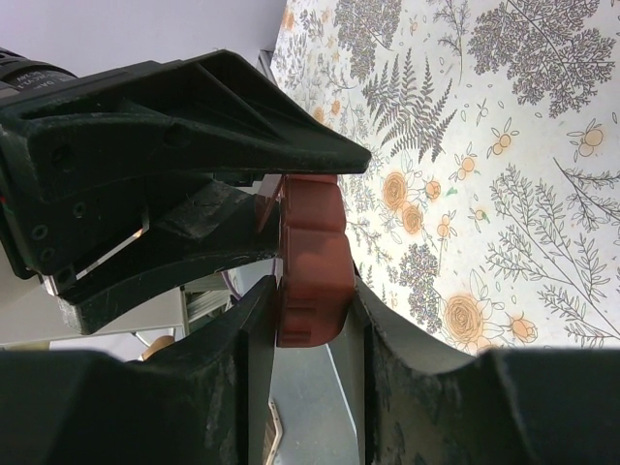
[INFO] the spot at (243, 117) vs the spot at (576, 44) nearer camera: spot at (243, 117)
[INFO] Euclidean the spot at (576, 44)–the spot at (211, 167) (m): 0.241
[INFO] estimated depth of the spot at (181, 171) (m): 0.130
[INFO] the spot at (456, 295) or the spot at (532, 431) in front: spot at (532, 431)
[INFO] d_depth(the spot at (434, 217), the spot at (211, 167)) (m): 0.212
